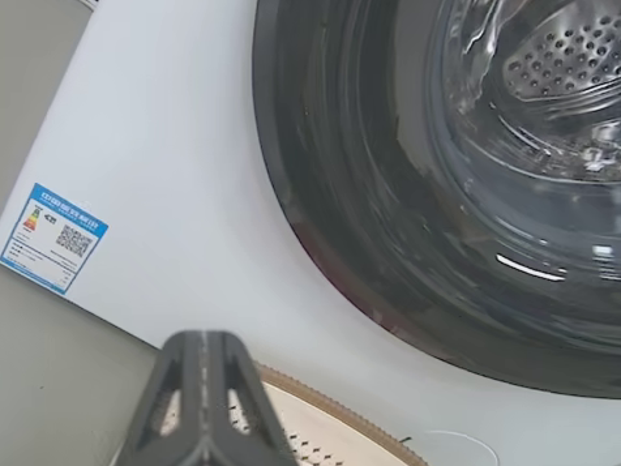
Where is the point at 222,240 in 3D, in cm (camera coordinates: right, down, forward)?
(-7.3, 0.6, 51.1)

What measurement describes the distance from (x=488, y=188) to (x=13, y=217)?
0.384 m

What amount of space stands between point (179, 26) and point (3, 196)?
33.1 cm

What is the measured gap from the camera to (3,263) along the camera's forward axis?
563 mm

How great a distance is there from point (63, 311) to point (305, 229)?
27.4 cm

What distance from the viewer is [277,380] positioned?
508 mm

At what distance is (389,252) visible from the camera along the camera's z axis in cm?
47.6

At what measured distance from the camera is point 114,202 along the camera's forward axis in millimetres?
499

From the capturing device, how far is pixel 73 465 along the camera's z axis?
1.653 ft

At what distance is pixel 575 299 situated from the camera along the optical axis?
48.8 centimetres

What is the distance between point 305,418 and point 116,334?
20.8 centimetres

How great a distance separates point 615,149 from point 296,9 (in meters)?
0.245

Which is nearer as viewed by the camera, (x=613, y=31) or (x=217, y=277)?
(x=613, y=31)

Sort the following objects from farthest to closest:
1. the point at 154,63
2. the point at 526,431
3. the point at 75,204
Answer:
the point at 526,431, the point at 75,204, the point at 154,63

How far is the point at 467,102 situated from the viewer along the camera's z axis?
1.456 ft

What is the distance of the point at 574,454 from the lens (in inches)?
25.13

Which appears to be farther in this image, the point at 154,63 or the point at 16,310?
the point at 16,310

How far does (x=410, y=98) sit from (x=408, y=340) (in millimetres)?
192

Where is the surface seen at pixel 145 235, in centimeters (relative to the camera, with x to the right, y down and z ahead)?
(-13.9, 0.1, 51.9)

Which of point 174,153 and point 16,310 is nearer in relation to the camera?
point 174,153

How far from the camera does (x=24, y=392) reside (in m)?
0.515

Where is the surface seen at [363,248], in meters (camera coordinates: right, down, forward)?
(0.036, 0.011, 0.473)

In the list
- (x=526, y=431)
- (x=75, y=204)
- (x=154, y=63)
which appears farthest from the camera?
(x=526, y=431)
